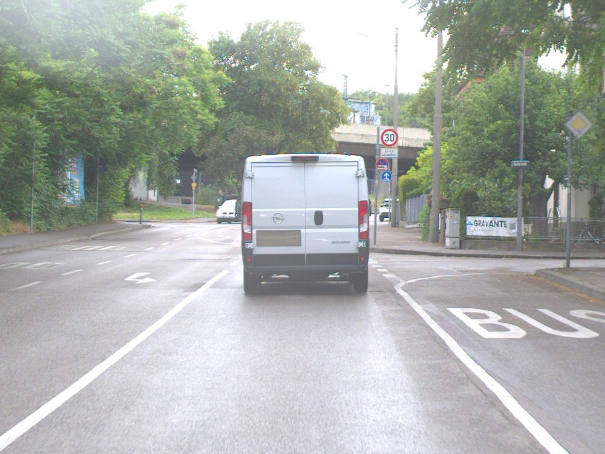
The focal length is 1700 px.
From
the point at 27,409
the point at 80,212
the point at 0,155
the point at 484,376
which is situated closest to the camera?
the point at 27,409

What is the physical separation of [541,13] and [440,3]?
6.84 feet

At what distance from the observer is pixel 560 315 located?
2257 centimetres

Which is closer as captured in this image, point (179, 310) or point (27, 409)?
point (27, 409)

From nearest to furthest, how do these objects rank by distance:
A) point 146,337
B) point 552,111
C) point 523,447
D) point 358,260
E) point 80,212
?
point 523,447 → point 146,337 → point 358,260 → point 552,111 → point 80,212

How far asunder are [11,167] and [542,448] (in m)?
50.5

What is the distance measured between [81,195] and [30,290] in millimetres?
40983

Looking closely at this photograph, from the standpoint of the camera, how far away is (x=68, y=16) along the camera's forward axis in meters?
40.4

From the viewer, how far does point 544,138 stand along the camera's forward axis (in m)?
49.4

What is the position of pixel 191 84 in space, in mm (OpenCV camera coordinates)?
(-4984, -6340, 76756)

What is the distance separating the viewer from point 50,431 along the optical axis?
36.9ft

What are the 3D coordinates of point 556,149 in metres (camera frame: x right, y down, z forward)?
(7.33, -2.21, 49.02)

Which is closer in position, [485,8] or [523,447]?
[523,447]

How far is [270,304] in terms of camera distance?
79.6ft

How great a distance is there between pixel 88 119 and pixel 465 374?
5295 cm

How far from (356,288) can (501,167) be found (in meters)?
22.0

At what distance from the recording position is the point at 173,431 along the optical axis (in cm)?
1123

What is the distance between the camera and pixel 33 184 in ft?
199

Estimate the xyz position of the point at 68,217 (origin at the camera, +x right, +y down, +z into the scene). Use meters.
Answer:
(-8.96, -0.38, 65.78)

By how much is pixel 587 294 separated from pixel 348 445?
17.9 meters

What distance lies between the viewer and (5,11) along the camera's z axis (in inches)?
1348

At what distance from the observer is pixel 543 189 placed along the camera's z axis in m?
59.9

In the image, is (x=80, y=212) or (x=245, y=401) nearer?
(x=245, y=401)
